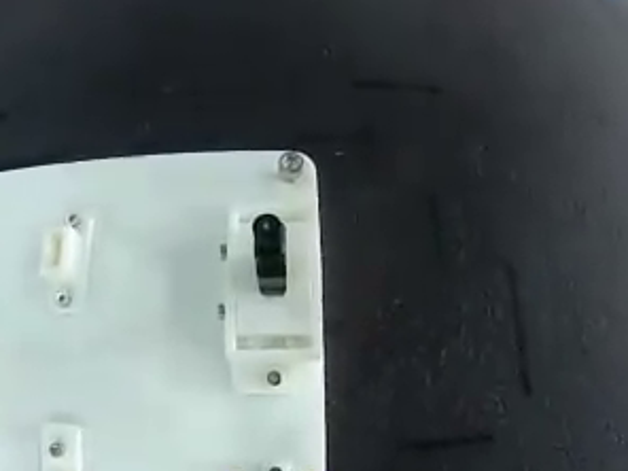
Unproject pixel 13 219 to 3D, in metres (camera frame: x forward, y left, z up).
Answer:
(0.159, 0.124, 0.012)

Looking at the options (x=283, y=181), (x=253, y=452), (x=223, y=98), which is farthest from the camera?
(x=223, y=98)

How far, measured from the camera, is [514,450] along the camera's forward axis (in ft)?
0.489

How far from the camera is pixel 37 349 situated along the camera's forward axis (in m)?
0.140

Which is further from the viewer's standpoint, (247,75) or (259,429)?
(247,75)

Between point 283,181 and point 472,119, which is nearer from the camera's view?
point 283,181

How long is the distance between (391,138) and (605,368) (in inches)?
5.58

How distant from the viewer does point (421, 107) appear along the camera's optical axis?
206 mm

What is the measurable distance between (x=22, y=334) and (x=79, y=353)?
0.089ft

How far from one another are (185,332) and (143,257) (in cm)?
3.3

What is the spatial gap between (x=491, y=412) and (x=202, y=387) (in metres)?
0.109

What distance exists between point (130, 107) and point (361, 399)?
16.3cm

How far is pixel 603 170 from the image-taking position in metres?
0.208

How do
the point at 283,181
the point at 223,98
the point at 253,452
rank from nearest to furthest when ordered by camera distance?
the point at 253,452
the point at 283,181
the point at 223,98

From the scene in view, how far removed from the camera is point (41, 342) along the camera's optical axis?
5.56 inches

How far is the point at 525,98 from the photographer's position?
8.59 inches

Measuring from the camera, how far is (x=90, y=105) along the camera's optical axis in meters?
0.193

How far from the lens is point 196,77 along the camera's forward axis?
0.202m

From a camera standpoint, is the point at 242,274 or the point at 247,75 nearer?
the point at 242,274

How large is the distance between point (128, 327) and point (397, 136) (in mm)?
137

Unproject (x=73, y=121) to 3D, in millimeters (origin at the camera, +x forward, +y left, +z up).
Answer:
(188, 112, 59)

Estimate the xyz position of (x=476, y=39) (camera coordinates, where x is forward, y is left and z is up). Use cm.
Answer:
(23.2, -9.3, 11.8)

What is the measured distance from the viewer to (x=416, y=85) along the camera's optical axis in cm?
21.1
